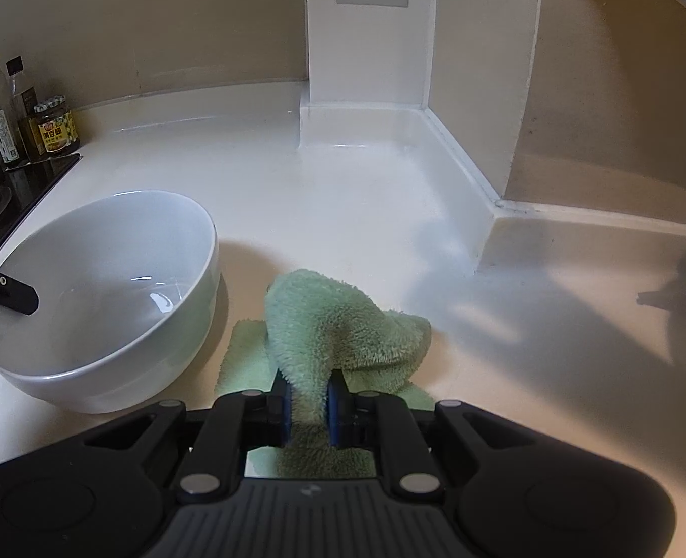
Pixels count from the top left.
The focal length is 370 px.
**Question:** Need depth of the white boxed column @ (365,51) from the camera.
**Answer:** Roughly 38.0 centimetres.

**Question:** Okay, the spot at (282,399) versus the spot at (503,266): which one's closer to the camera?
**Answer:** The spot at (282,399).

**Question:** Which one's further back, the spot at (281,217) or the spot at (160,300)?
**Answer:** The spot at (281,217).

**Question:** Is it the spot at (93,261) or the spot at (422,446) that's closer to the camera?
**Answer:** The spot at (422,446).

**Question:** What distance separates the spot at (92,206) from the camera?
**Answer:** Roughly 22.1 centimetres.

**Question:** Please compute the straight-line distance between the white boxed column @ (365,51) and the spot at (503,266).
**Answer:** Roughly 28.9 centimetres.

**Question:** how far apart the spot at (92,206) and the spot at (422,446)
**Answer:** Roughly 26.1 centimetres.

